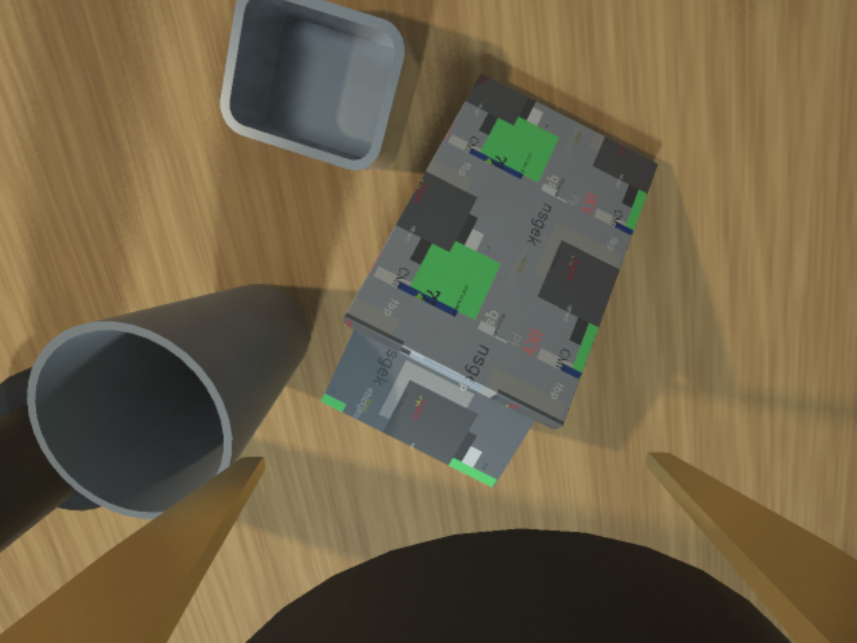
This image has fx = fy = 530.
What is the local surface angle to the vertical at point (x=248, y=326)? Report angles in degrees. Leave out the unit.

6

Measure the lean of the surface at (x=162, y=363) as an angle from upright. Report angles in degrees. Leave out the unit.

6

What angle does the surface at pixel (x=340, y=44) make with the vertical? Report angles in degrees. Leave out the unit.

90

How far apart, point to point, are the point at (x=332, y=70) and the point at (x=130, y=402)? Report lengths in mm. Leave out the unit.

170

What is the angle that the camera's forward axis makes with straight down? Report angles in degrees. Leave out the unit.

18

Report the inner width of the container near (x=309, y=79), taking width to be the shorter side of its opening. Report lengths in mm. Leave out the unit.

48

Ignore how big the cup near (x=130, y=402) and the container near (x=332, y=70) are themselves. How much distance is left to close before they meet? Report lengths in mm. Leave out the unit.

68

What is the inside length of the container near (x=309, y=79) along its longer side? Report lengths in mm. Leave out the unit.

60

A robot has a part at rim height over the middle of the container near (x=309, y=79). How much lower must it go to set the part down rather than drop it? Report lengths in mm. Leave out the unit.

36

